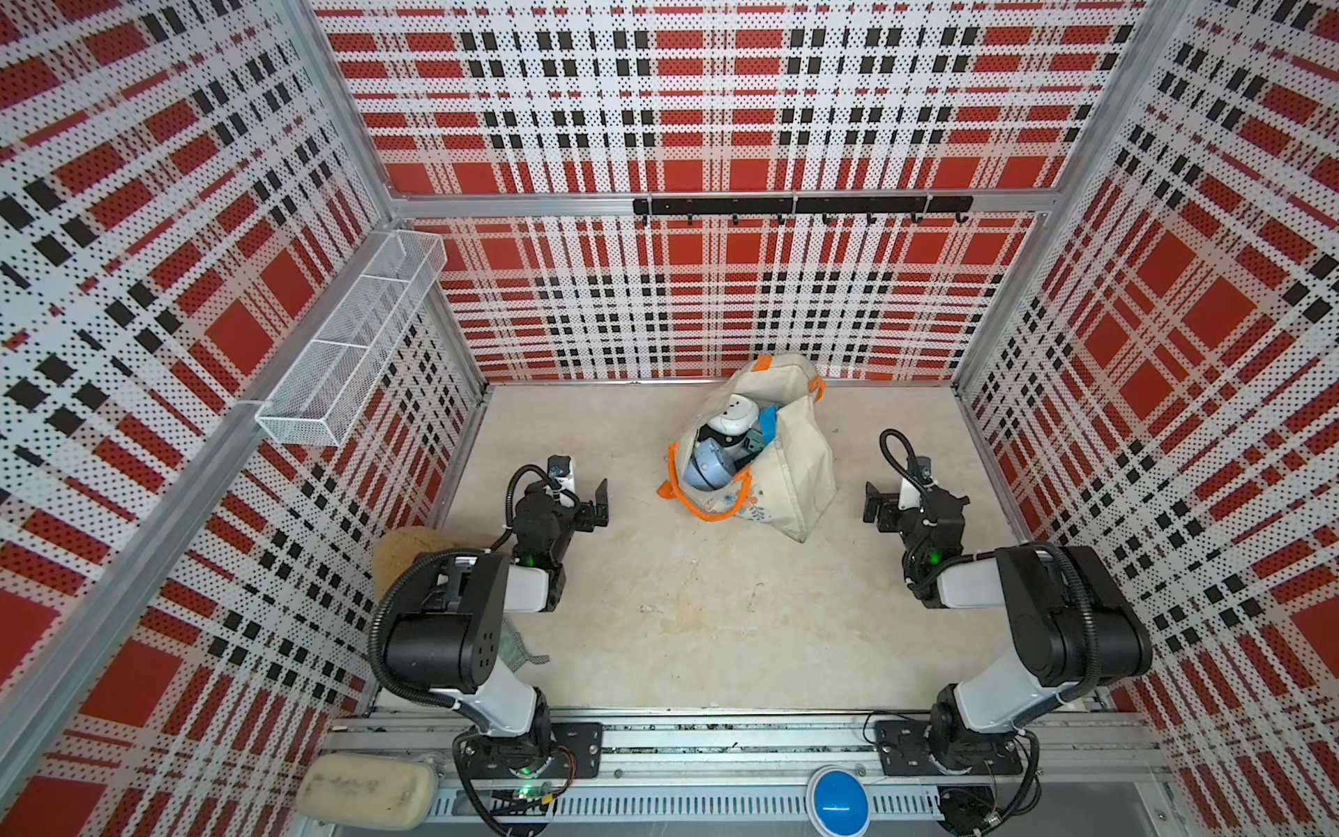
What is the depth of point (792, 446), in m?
0.918
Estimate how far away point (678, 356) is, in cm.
124.9
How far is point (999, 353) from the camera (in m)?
1.132
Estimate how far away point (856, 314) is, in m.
1.147
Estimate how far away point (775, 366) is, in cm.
99.5
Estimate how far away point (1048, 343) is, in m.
0.971
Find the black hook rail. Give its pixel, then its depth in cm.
(820, 203), 88.5 cm
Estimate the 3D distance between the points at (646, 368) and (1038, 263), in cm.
84.9
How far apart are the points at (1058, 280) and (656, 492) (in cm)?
85.9
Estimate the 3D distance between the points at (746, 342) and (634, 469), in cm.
40.3
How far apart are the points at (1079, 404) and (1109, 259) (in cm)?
24.1
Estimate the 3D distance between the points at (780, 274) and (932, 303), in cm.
34.5
